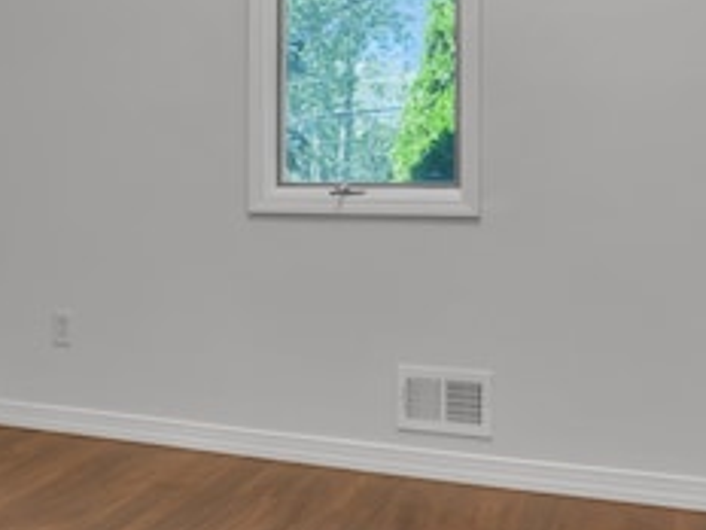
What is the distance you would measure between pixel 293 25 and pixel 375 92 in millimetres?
398

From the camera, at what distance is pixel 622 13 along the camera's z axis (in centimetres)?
281

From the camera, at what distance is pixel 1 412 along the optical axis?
3614 mm

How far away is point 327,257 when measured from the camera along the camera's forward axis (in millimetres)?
3176

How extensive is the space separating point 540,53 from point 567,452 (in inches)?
49.2

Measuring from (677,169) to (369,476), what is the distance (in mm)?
1382

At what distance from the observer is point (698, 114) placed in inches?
109

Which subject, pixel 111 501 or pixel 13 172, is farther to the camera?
pixel 13 172

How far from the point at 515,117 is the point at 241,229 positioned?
1.03 m

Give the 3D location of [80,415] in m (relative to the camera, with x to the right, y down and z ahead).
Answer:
(-1.05, 0.57, 3.50)

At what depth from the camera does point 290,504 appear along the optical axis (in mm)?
2849

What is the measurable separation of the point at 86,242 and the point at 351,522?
1.49m

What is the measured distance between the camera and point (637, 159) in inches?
112

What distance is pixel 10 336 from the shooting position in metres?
3.58

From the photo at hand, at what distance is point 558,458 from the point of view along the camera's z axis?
2.98 meters

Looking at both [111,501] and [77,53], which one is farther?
[77,53]

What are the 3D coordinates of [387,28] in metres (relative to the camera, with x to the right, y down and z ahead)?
(0.12, -0.83, 3.13)

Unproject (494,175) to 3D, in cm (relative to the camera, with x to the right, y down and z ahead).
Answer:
(45, -30, 296)

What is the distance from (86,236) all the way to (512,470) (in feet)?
5.74

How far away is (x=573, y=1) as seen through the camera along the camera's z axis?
9.33 ft

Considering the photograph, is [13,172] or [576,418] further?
[13,172]
